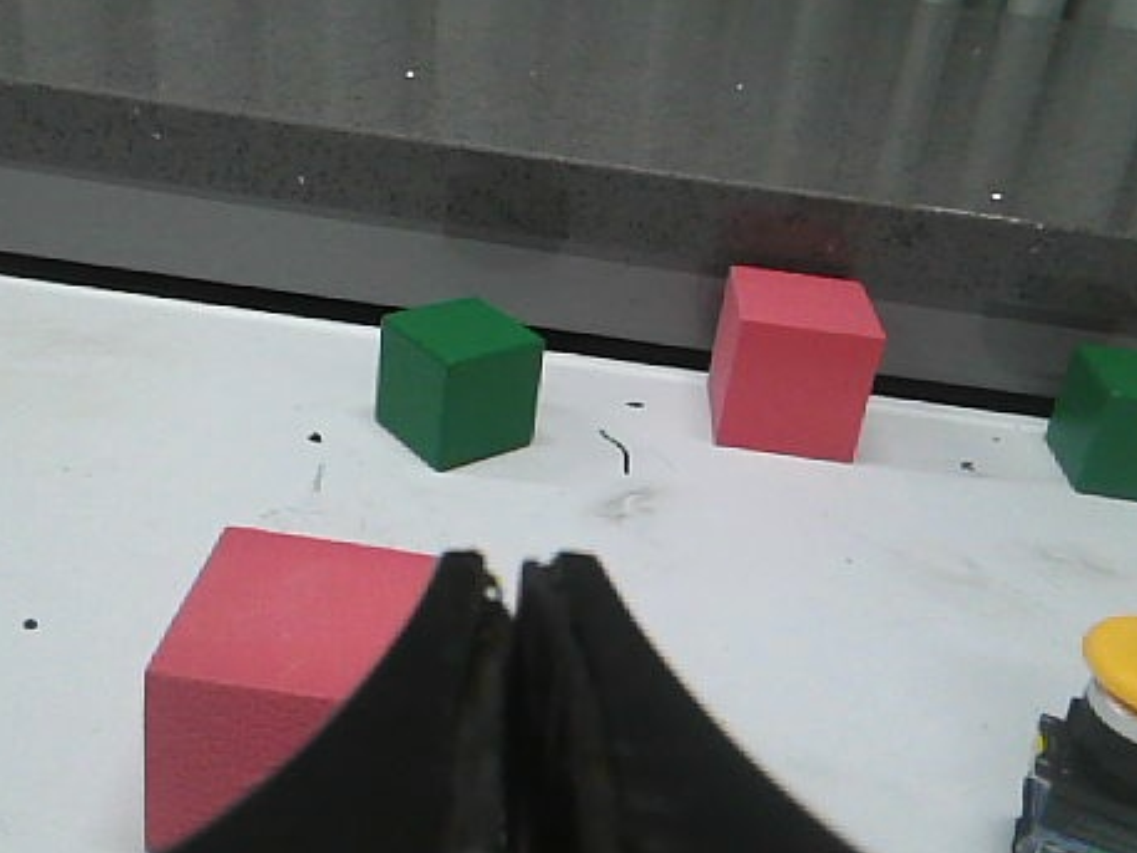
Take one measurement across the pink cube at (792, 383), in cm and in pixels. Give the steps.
True size ≈ 7.9 cm
Edge pixels: (783, 450), (808, 276)
Size in pixels = √((808 − 783)² + (450 − 276)²) = 176 px
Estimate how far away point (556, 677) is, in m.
0.101
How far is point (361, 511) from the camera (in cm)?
44.7
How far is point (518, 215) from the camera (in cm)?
55.9
